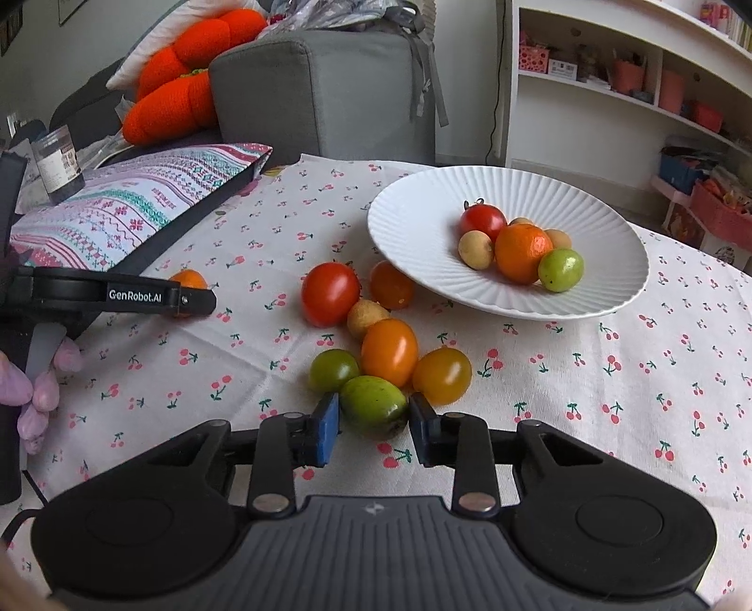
If I stand where the camera is, which way do I move my hand to go from the orange tomato at (389, 352) to the mandarin at (522, 253), right or left?
Right.
In a mirror-image copy of the picture, is the green tomato at (332, 371) farther right than the mandarin at (522, 253)?
Yes.
If both were identical tools, which would look larger to this wrist camera, the mandarin at (522, 253) or the green fruit at (373, 405)?
The green fruit.
If this photo were flipped upside down, would the red tomato at (330, 293) appear below the green fruit at (373, 405)?
Yes.
